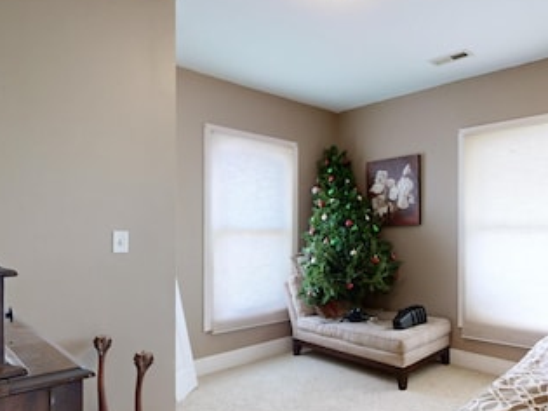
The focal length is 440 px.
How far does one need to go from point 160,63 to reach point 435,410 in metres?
2.64

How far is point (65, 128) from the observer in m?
2.35

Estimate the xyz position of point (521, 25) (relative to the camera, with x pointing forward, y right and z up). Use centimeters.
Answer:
(255, 158, 116)

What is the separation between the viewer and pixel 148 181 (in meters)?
2.55

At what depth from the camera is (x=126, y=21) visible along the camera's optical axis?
8.30 ft

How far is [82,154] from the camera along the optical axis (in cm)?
238

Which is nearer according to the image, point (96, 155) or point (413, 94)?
point (96, 155)

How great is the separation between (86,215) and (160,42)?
995 millimetres

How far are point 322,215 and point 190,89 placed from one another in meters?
1.51

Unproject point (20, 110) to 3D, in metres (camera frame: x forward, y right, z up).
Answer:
(2.26, -1.05, 0.40)

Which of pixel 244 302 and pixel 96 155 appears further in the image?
pixel 244 302

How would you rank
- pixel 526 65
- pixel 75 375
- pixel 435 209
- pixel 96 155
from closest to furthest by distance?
pixel 75 375 < pixel 96 155 < pixel 526 65 < pixel 435 209

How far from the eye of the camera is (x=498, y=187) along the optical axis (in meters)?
3.22

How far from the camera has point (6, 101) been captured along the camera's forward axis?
2240 mm

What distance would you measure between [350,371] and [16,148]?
104 inches

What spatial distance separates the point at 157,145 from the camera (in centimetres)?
257

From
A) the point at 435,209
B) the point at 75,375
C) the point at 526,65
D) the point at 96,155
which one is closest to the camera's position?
the point at 75,375

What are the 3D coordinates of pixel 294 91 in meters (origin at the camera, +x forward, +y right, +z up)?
(4.19, 0.25, 1.05)

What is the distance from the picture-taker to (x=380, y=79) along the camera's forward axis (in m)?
3.70

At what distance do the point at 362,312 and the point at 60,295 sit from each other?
2464mm

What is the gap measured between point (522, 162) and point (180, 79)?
2.79 metres

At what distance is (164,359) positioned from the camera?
2.53 metres

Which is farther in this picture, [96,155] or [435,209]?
[435,209]
